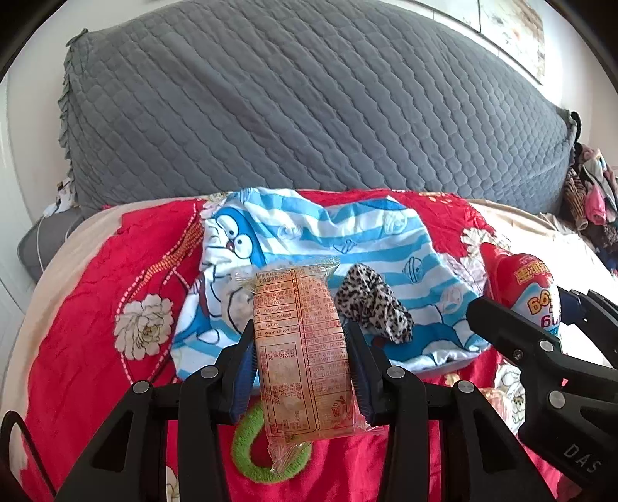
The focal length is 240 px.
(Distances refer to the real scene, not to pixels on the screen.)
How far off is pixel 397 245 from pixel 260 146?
374mm

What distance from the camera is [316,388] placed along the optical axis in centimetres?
8.5

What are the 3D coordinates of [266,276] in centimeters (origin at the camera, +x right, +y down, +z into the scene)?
(-1.9, 0.6, 11.5)

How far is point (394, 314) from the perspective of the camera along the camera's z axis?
0.716 ft

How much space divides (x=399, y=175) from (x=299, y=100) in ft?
1.041

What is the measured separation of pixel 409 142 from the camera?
1.703 feet

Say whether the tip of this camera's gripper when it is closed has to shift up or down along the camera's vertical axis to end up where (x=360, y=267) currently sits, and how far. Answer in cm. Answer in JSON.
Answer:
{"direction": "up", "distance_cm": 3.1}

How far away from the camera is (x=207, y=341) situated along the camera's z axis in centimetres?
20.1

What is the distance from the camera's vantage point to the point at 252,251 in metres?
0.332

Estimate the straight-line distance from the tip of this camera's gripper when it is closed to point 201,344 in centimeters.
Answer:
11.7

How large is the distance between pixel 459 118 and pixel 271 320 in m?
0.737

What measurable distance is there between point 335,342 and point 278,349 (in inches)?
0.94

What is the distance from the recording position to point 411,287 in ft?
0.971

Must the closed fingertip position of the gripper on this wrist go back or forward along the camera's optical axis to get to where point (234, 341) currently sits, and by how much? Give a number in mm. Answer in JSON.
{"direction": "forward", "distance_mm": 98}

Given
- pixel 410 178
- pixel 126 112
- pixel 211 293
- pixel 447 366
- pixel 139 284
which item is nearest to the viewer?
pixel 447 366

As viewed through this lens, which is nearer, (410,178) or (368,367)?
(368,367)

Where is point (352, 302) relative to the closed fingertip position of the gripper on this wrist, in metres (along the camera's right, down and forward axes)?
(0.051, 0.006, 0.124)

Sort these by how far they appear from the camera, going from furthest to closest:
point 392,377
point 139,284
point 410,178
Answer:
point 410,178 → point 139,284 → point 392,377

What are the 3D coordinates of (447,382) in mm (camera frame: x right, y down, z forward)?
(153, 127, 201)

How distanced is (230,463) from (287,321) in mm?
168

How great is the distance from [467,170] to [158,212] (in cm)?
82.6

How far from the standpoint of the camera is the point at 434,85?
0.426 m

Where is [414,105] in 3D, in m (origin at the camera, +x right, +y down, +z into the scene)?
(0.278, -0.405, 0.463)

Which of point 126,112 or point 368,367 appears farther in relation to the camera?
point 126,112

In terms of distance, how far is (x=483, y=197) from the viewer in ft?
2.040

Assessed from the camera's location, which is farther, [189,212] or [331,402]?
[189,212]

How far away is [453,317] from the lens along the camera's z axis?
0.724ft
